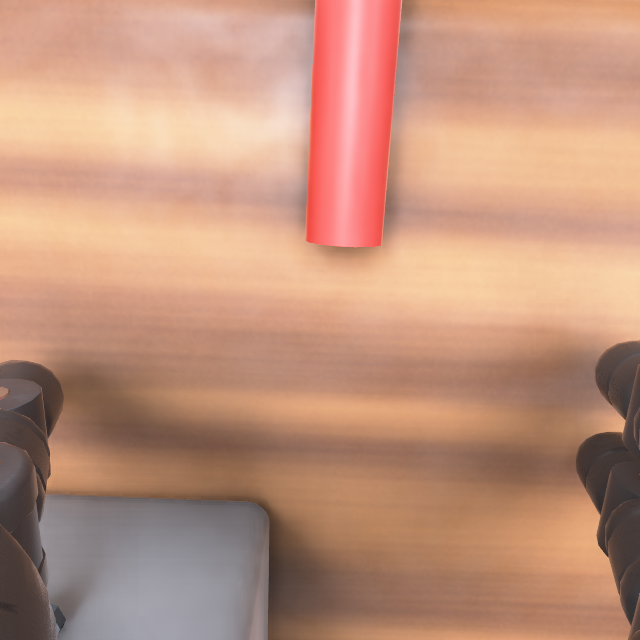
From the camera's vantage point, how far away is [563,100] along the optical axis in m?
0.15

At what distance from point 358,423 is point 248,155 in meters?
0.10

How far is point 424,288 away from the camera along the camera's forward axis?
6.67 inches

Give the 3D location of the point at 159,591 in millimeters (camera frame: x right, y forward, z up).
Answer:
(-47, 145, -80)

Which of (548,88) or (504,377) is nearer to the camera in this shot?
(548,88)

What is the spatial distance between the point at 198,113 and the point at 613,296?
0.15 m

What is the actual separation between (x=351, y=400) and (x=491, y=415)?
5.2cm

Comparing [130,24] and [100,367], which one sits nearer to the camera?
[130,24]

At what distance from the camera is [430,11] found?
14.9 centimetres

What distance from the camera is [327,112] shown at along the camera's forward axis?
135mm

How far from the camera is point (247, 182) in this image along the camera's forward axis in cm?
16.1

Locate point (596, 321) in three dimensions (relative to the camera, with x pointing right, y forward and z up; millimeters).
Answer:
(97, 172, -1)

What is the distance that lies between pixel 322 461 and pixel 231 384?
0.05 metres

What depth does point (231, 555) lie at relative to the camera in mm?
160

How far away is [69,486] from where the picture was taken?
0.19 metres

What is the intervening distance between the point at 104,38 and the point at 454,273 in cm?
13.3

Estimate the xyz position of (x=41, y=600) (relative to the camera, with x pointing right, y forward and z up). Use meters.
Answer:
(-0.040, 0.071, -0.040)

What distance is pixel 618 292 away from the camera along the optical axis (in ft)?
0.56

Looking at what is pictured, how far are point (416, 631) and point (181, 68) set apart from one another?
0.760ft

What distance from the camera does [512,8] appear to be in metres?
0.15
